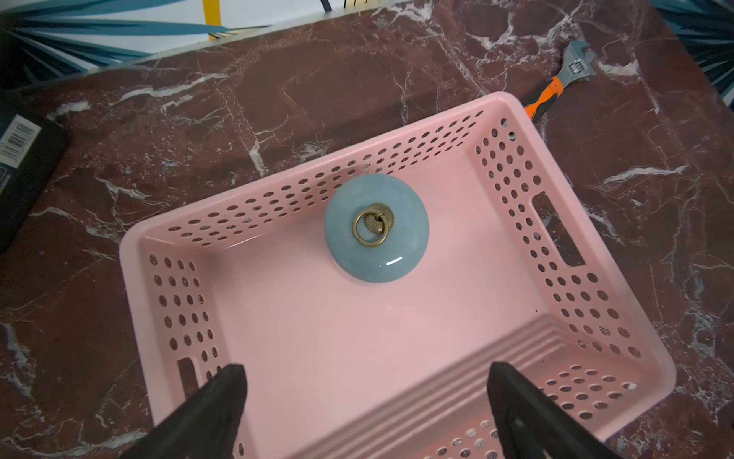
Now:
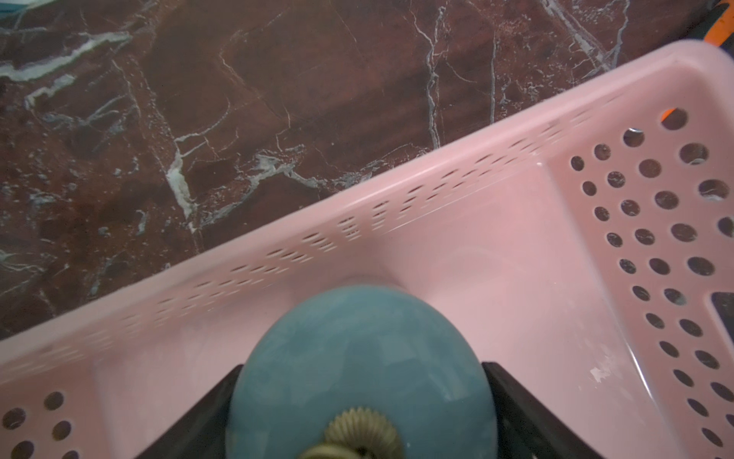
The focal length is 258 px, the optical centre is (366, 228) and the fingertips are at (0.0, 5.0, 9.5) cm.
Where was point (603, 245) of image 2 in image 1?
[494, 192]
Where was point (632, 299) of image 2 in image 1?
[509, 218]
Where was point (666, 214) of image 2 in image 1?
[510, 166]
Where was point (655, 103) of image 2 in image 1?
[497, 116]
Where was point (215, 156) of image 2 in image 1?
[279, 144]
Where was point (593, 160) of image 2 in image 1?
[483, 147]
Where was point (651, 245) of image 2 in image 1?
[509, 184]
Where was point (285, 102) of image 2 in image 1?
[321, 116]
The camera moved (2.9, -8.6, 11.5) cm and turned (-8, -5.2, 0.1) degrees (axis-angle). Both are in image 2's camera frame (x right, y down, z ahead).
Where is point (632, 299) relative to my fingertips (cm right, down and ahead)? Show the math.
Match in image 1: (509, 218)
Lens distortion: small
With the camera's turn undone = (509, 218) rotated by (8, 5.2, -0.1) degrees = (544, 180)
Parallax in y = 180 − 299 = -119 px
Pixels from centre = 180 − 228 = -48 px
Depth = (focal length × move down − pixels from centre × move ahead) / parallax = (258 × (-8.6) − (-48) × 11.5) / (-119) = (-2218.8 − (-552)) / (-119) = -1666.8 / (-119) = 14.0 cm
Right of the camera ≈ 14.6 cm
Down from the camera ≈ 3.6 cm
From the fingertips = (right, down, depth) − fingertips = (14.6, 3.6, 14.0) − (0.0, 5.0, 9.5) = (14.6, -1.4, 4.5) cm
If I closed now, would that point be between the fingertips? no
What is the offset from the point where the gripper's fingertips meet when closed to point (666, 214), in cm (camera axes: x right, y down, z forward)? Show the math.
Match in image 1: (510, 166)
Lens distortion: small
With the camera's turn undone = (510, 166) rotated by (8, 5.2, -0.1) degrees = (550, 121)
Parallax in x = 550 − 666 = -116 px
Pixels from centre = 550 − 366 = 184 px
Depth = (focal length × move right − pixels from centre × move ahead) / parallax = (258 × 2.9 − 184 × 11.5) / (-116) = (748.2 − 2116) / (-116) = -1367.8 / (-116) = 11.8 cm
Right of the camera = (x − centre x) × depth / focal length = (666 − 366) × 11.8 / 258 = 13.7 cm
Down from the camera = (y − centre y) × depth / focal length = (214 − 228) × 11.8 / 258 = -0.6 cm
From the fingertips = (right, down, depth) − fingertips = (13.7, -0.6, 11.8) − (0.0, 5.0, 9.5) = (13.7, -5.6, 2.3) cm
If I closed now, would that point be between the fingertips? no
